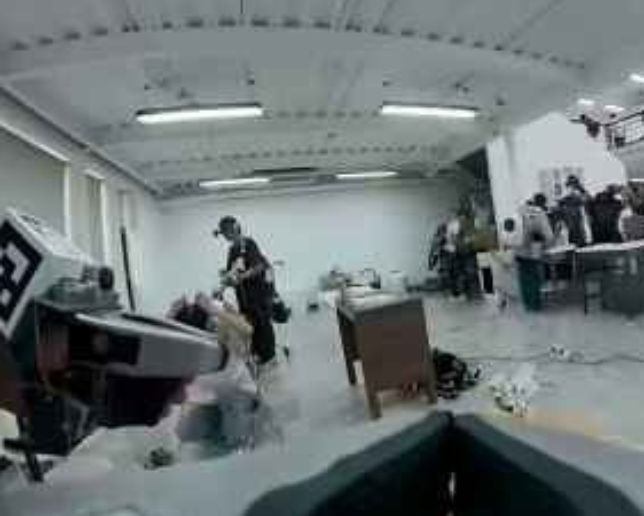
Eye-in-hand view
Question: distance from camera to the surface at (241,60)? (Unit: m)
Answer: about 3.045 meters

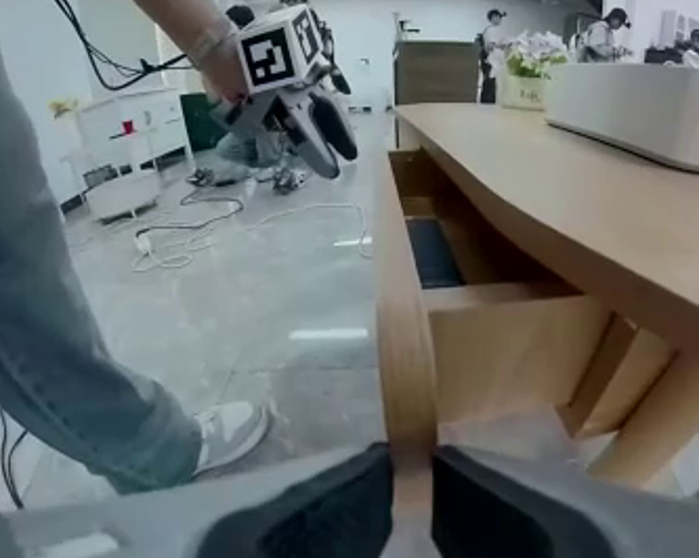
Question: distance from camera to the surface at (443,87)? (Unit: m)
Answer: about 1.690 meters

